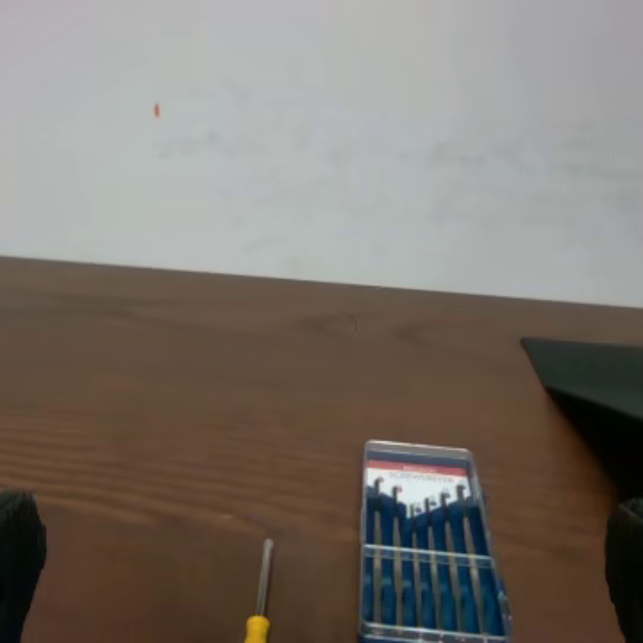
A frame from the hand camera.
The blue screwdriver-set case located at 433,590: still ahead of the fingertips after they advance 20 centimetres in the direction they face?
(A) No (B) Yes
(A) No
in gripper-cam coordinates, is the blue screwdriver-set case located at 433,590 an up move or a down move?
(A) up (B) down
(B) down
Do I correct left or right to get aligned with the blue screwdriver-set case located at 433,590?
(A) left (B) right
(B) right
